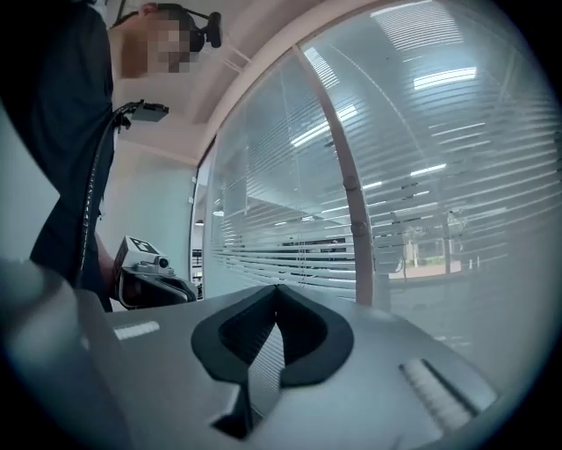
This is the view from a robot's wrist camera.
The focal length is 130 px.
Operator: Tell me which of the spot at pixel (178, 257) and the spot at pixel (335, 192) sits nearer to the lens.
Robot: The spot at pixel (335, 192)
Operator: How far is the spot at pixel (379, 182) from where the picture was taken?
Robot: 245 mm
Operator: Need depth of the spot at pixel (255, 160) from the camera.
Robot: 650 mm
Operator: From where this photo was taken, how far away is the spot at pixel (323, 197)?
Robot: 357 mm
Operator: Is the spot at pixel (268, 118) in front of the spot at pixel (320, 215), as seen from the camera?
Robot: No
